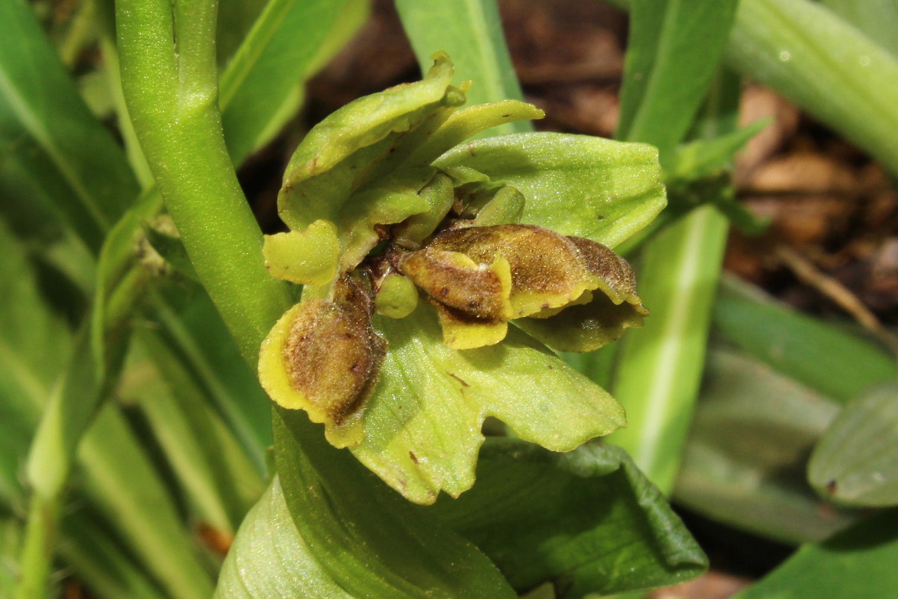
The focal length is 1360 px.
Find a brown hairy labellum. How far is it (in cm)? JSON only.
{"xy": [525, 285], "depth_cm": 7.0}
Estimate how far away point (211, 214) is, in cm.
6.8
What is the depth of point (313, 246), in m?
0.068
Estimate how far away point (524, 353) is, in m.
0.072
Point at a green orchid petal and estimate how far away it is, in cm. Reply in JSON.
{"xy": [459, 404], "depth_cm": 7.1}
